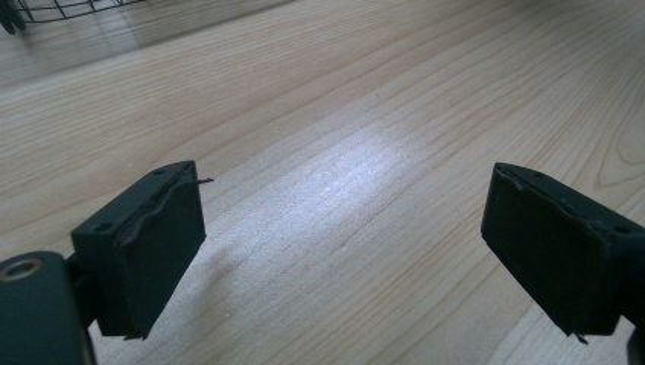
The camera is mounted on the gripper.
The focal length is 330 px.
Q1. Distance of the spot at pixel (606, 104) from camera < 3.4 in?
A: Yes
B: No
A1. B: No

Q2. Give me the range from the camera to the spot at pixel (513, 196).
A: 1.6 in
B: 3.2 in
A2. B: 3.2 in

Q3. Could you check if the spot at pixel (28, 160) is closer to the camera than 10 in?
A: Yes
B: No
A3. A: Yes

